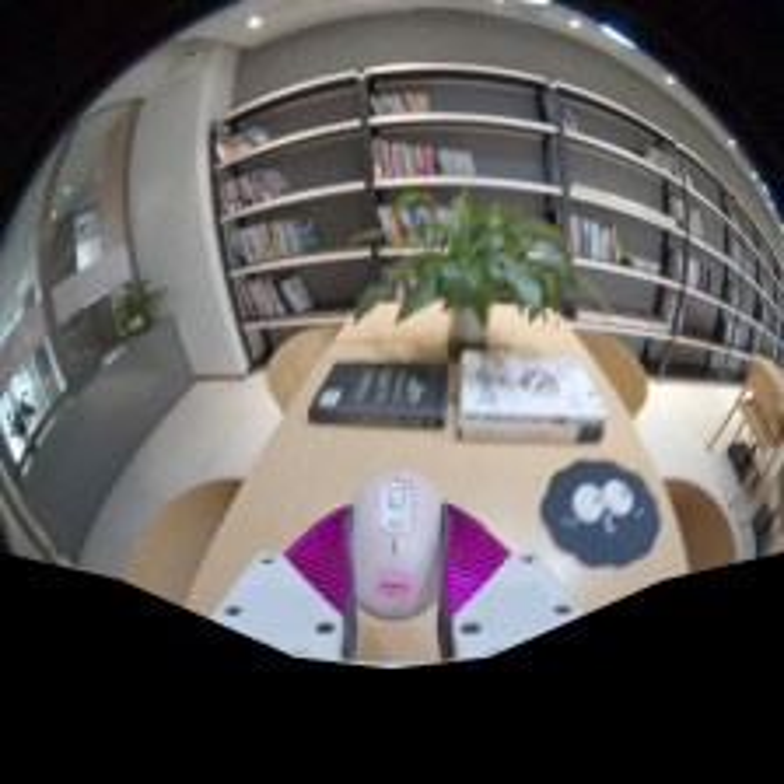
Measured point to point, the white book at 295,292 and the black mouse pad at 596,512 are 84.9 inches apart.
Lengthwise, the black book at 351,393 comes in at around 9.3 inches.
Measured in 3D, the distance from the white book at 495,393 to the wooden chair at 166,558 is 26.4 inches.
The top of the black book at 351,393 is 1.2 inches above the table.
